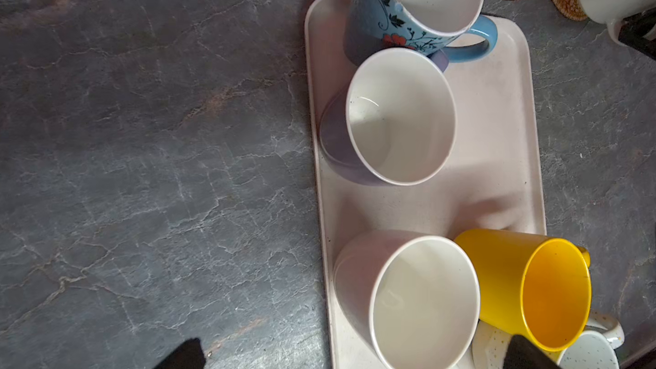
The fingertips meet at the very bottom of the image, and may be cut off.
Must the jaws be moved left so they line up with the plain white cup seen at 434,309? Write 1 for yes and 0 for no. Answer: 0
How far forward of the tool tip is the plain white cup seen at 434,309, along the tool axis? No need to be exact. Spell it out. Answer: ten centimetres
